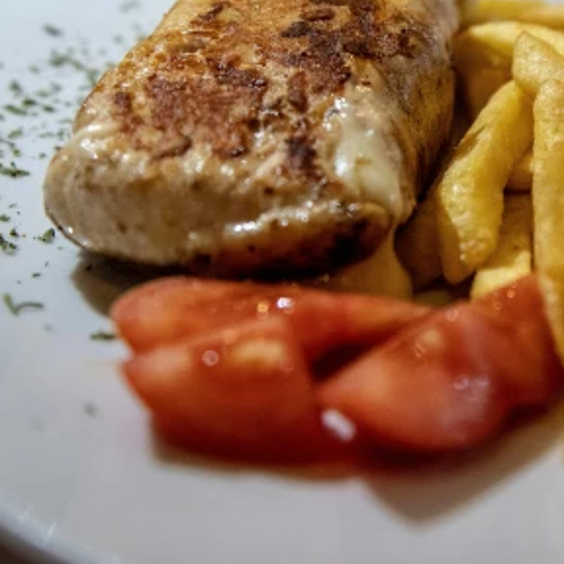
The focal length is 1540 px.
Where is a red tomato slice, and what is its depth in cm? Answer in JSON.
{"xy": [255, 300], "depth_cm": 31.3}
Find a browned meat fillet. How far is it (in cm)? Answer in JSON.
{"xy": [273, 104], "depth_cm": 34.7}
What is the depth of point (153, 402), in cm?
28.3
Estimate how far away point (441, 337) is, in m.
0.295
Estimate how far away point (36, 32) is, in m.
0.446
